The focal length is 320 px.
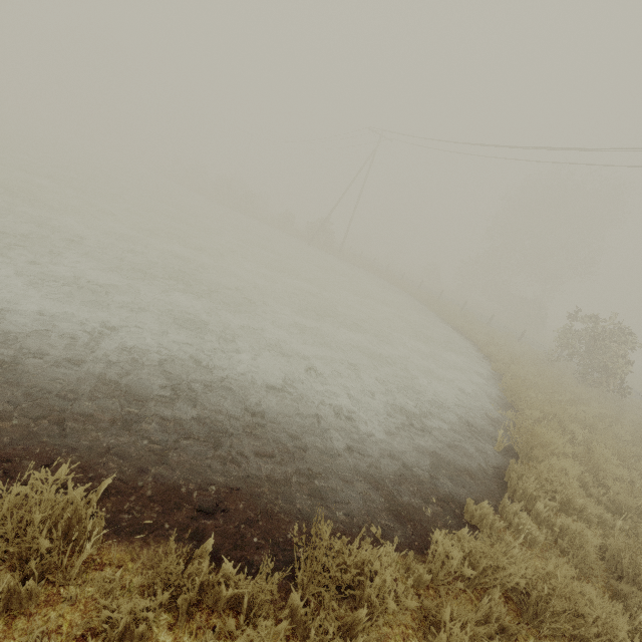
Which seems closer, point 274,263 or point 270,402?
point 270,402

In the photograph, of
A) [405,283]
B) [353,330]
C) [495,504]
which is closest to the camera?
[495,504]

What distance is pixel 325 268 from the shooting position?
2303 cm

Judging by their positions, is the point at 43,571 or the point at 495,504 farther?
the point at 495,504

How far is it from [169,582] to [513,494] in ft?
17.0

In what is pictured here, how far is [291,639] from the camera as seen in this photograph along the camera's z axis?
2369 millimetres

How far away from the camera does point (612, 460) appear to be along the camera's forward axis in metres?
7.00

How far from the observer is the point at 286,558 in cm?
292

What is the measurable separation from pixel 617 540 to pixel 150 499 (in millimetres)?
6276

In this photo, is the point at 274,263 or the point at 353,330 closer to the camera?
the point at 353,330

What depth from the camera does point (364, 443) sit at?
5070 millimetres

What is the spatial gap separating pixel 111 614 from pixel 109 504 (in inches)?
43.0

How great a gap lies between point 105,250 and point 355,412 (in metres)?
8.27

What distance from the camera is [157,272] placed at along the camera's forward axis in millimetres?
9023

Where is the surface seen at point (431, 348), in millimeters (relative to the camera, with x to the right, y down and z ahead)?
(4478, 1115, 12969)

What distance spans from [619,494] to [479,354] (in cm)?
929

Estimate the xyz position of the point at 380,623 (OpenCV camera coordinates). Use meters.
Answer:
(0.45, 2.30, 2.44)

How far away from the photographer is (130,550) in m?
2.50

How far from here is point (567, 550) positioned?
408 cm

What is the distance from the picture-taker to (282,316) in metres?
9.64

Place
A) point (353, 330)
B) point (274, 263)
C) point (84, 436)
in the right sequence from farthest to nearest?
point (274, 263), point (353, 330), point (84, 436)
